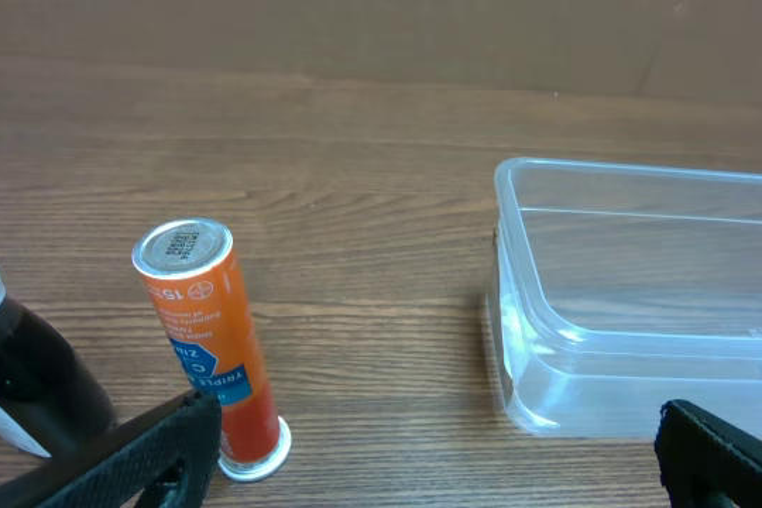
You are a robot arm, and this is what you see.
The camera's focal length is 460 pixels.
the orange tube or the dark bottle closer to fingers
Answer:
The orange tube
